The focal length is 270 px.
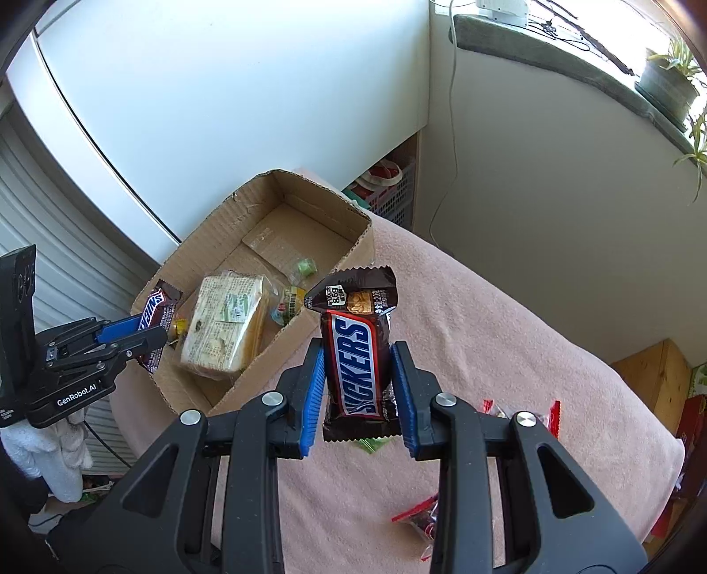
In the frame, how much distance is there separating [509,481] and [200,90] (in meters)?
0.377

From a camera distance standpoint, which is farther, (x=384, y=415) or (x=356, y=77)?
(x=356, y=77)

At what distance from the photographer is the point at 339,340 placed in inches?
4.11

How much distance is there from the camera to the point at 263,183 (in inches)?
12.14

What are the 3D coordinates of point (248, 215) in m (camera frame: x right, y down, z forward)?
(-0.134, -0.080, 0.317)

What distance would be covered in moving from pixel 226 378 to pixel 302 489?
0.414 feet

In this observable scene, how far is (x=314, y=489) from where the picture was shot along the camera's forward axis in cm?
19.0

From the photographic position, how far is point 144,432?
21.9cm

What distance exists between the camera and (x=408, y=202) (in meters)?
0.876

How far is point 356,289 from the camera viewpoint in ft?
0.363

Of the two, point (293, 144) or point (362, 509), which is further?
point (293, 144)

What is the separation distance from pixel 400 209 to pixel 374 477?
78.0cm

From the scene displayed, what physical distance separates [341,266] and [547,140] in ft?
1.654

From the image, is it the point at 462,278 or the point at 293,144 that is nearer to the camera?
the point at 462,278

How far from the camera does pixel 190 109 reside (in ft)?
0.708

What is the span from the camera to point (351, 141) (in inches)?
18.10

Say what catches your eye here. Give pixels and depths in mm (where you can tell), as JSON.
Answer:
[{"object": "soft pink cloth", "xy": [507, 335], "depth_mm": 236}, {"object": "clear-wrapped cracker pack", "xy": [225, 322]}]

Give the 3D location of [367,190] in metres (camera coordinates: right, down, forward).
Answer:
(0.033, -0.231, 0.680)
